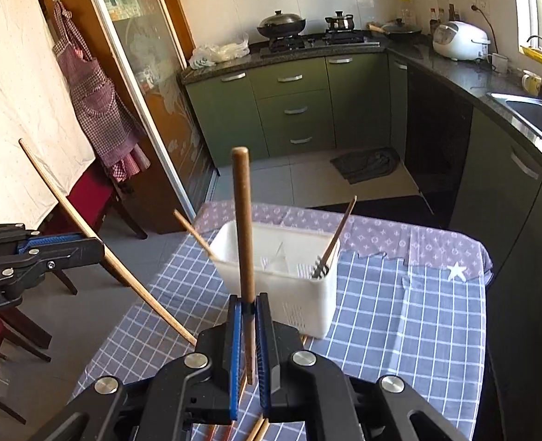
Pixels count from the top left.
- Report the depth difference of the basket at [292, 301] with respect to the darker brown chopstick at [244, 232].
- 21.6 cm
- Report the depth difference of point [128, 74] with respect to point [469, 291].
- 62.8 cm
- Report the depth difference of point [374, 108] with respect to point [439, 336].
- 135.5 cm
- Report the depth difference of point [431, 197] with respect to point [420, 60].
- 25.0 cm
